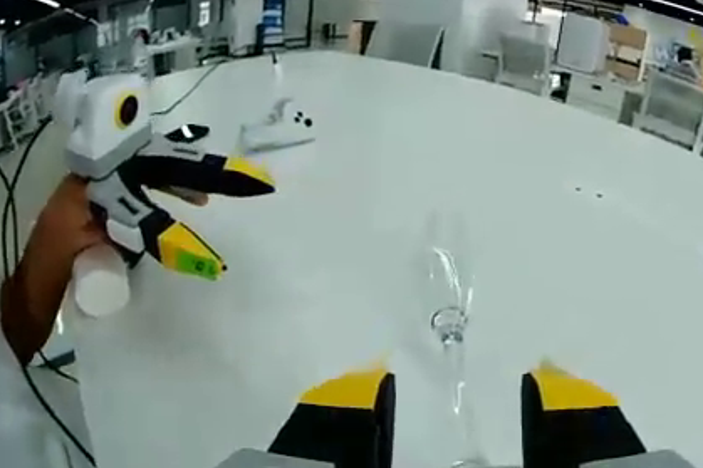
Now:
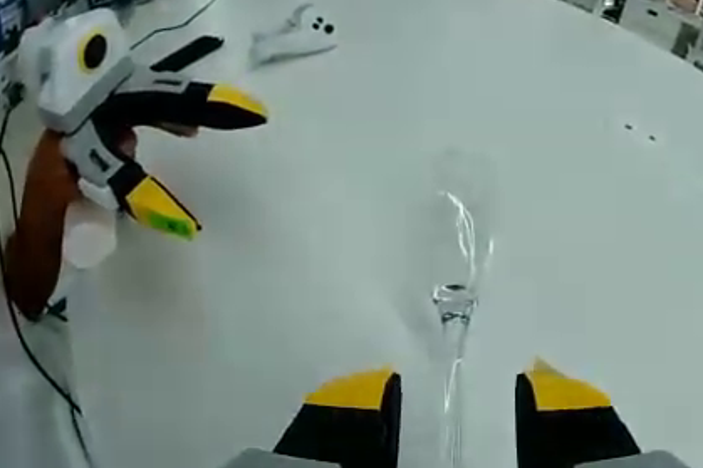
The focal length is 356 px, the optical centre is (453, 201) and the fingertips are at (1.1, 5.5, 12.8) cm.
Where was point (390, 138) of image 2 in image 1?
[373, 210]
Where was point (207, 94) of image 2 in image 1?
[222, 164]
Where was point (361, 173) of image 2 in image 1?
[352, 238]
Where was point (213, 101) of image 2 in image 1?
[228, 170]
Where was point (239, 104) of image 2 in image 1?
[251, 175]
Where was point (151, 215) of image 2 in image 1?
[180, 255]
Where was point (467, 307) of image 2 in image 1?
[460, 329]
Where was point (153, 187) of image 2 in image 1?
[182, 230]
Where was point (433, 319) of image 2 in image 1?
[431, 343]
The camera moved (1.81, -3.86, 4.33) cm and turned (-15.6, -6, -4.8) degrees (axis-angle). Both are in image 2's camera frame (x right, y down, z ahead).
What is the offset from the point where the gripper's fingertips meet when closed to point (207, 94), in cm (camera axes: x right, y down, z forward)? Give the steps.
Match in image 1: (222, 164)
Lens distortion: too large to triangulate
Depth by eye ≈ 20.0 cm
Right of the camera ≈ -17.6 cm
Down from the camera ≈ -7.6 cm
Offset = (right, down, depth) - fingertips = (-17.6, -7.6, 20.0) - (1.1, 5.5, 12.8) = (-18.7, -13.1, 7.2) cm
Is that point where the fingertips would close? no
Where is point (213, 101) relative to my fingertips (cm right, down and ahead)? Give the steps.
Match in image 1: (228, 170)
Lens distortion: too large to triangulate
Depth by eye ≈ 20.0 cm
Right of the camera ≈ -16.8 cm
Down from the camera ≈ -7.0 cm
Offset = (right, down, depth) - fingertips = (-16.8, -7.0, 20.0) - (1.1, 5.5, 12.8) = (-17.9, -12.5, 7.2) cm
Is that point where the fingertips would close? no
